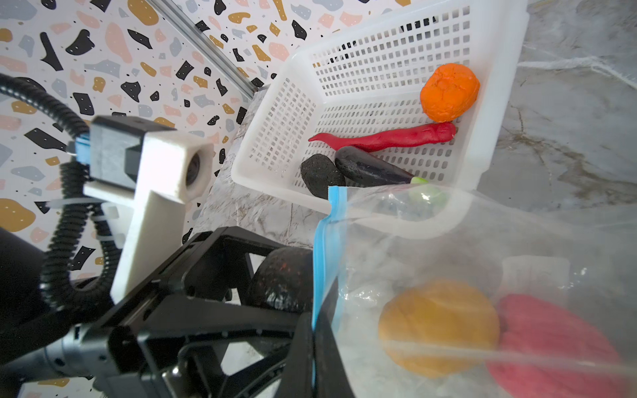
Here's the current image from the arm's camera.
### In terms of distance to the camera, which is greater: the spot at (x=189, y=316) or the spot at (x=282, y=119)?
That would be the spot at (x=282, y=119).

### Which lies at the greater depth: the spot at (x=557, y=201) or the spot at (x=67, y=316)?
I'd go with the spot at (x=557, y=201).

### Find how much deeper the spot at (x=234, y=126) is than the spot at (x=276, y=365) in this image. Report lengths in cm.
The gap is 62.4 centimetres.

